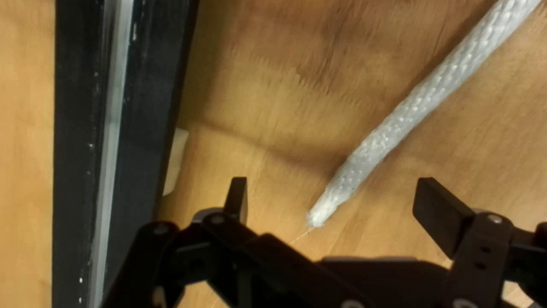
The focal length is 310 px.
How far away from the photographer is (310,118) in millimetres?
209

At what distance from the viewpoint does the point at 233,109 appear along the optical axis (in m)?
0.217

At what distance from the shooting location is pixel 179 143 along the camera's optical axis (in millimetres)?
225

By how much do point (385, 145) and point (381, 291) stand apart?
12.5 centimetres

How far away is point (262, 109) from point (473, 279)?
16.0 cm

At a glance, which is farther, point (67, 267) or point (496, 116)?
point (67, 267)

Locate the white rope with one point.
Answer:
(399,128)

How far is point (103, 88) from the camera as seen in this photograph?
17.0 centimetres

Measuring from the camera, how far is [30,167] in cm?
27.3

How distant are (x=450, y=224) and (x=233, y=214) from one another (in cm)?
8.9

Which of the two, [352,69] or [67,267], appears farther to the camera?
[67,267]

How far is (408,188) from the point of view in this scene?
0.215 m

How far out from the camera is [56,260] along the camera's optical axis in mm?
226

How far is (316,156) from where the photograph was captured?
21.8cm

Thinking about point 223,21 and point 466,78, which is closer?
point 466,78

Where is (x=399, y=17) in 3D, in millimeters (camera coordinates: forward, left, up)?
(177, -70, 78)

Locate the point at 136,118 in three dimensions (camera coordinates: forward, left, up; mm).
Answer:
(170, 75, 20)

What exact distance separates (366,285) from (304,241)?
16.5cm

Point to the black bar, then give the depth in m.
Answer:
(141, 137), 0.174 m
